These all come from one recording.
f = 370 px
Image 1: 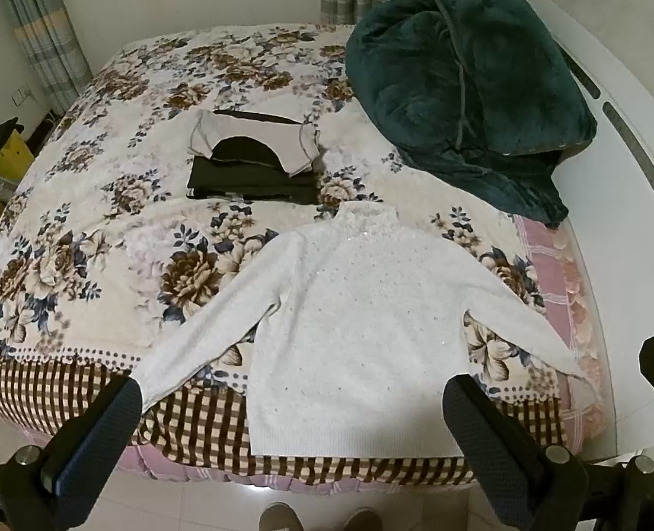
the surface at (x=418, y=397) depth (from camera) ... 26.0 inches
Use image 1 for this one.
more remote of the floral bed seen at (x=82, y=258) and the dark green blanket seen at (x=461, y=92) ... the dark green blanket
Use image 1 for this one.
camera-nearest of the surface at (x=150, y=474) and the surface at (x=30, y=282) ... the surface at (x=150, y=474)
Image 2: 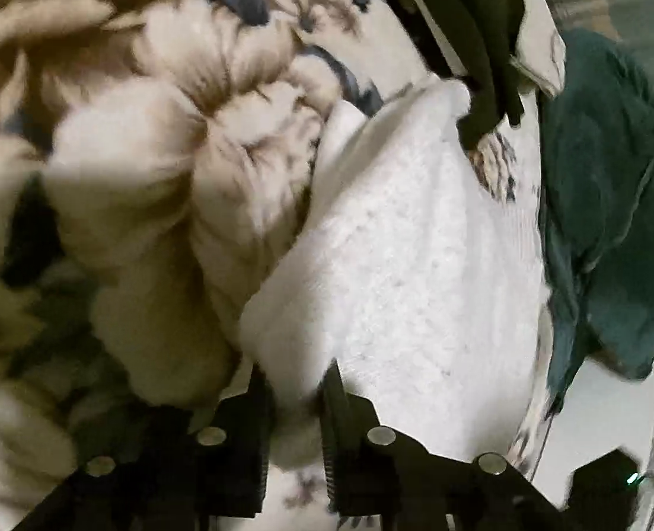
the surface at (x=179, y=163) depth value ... 5.0 inches
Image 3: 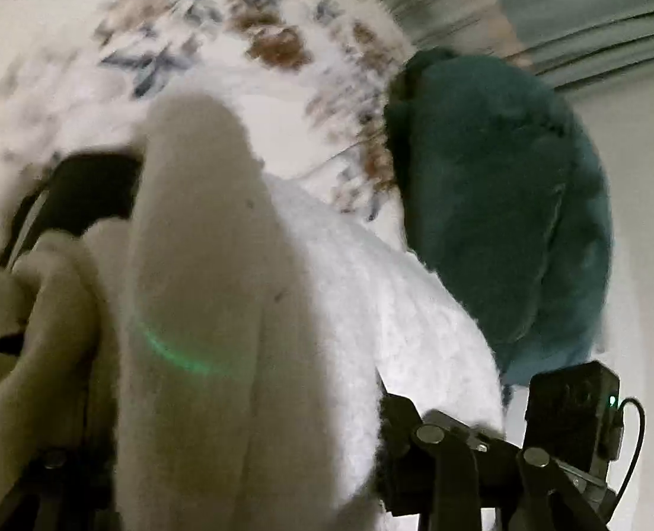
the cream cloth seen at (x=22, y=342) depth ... 3.1 inches
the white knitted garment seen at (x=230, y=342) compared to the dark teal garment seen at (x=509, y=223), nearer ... the white knitted garment
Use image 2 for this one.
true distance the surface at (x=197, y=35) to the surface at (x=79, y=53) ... 2.2 inches
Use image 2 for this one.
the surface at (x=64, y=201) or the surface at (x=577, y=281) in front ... the surface at (x=64, y=201)
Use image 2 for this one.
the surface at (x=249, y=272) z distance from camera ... 5.6 inches
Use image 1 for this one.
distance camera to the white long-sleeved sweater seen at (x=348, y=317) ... 29.3 inches
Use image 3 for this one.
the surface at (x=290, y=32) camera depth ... 17.9 inches
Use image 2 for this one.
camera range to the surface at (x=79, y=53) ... 3.7 inches
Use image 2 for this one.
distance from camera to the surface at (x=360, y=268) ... 5.4 inches
